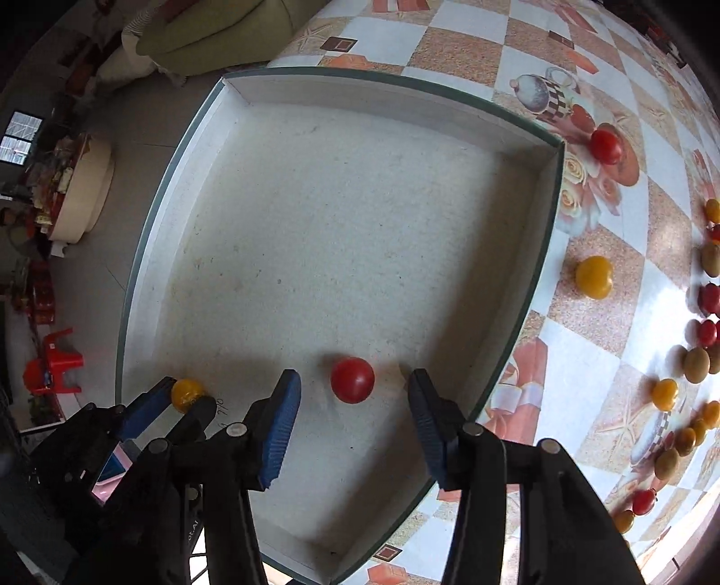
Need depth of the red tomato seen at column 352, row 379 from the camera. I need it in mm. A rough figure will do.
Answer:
About 121 mm.
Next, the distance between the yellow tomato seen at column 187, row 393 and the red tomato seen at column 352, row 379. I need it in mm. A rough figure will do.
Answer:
About 108 mm.
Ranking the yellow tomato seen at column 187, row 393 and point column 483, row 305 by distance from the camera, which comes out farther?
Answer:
The yellow tomato seen at column 187, row 393.
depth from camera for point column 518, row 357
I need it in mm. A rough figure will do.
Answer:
About 120 mm.
